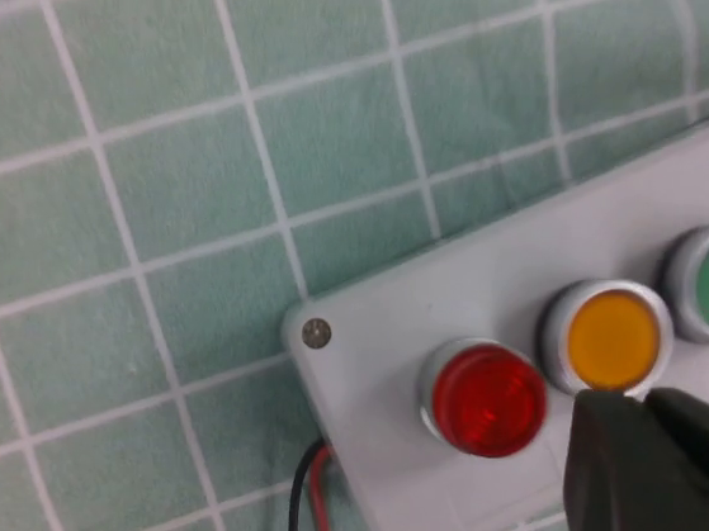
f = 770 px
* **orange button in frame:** yes
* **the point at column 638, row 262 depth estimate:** 7.6 inches
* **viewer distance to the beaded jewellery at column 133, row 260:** not visible
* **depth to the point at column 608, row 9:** 10.0 inches
